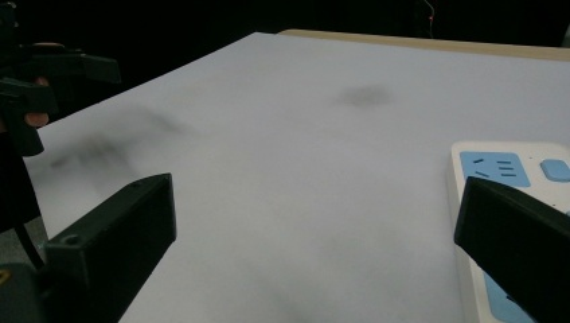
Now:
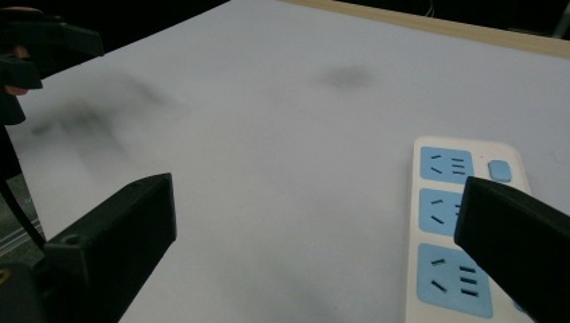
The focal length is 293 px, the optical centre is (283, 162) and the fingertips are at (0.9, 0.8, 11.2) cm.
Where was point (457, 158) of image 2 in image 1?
[503, 160]
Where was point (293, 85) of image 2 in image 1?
[310, 107]
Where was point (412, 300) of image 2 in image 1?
[485, 321]
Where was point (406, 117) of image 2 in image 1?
[434, 128]
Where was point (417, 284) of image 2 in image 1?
[489, 304]
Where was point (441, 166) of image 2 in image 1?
[487, 169]
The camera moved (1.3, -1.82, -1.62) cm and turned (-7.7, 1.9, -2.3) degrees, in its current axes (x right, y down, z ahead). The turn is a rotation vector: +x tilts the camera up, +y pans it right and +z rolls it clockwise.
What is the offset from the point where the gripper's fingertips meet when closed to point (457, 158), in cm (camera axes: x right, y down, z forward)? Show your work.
Same point in image 1: (503, 160)
Lens distortion: small
Without the rotation = (503, 160) rotated by (7.7, -1.9, 2.3) degrees = (490, 129)
Shift in x = 490 - 457 = 33 px
Pixels from centre = 490 - 283 = 207 px
Depth = (focal length · move right - pixels from centre · move ahead) / shift = (293 · 1.3 - 207 · (-1.62)) / 33 = (380.9 - (-335.34)) / 33 = 716.24 / 33 = 21.7 cm
Right of the camera = (x - centre x) · depth / focal length = (457 - 283) · 21.7 / 293 = 12.9 cm
Down from the camera = (y - centre y) · depth / focal length = (158 - 162) · 21.7 / 293 = -0.3 cm
Offset = (right, down, depth) - fingertips = (12.9, -0.3, 21.7) - (0.9, 0.8, 11.2) = (12.0, -1.1, 10.5) cm
Between the fingers? no
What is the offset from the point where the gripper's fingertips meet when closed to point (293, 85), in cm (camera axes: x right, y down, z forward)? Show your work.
Same point in image 1: (310, 107)
Lens distortion: small
Without the rotation = (310, 107) rotated by (7.7, -1.9, 2.3) degrees = (304, 66)
Shift in y = 66 - 85 = -19 px
Pixels from centre = 66 - 162 = -96 px
Depth = (focal length · move down - pixels from centre · move ahead) / shift = (293 · (-1.82) - (-96) · (-1.62)) / (-19) = (-533.26 - 155.52) / (-19) = -688.78 / (-19) = 36.3 cm
Right of the camera = (x - centre x) · depth / focal length = (293 - 283) · 36.3 / 293 = 1.2 cm
Down from the camera = (y - centre y) · depth / focal length = (85 - 162) · 36.3 / 293 = -9.5 cm
Offset = (right, down, depth) - fingertips = (1.2, -9.5, 36.3) - (0.9, 0.8, 11.2) = (0.3, -10.3, 25.1) cm
Between the fingers? no
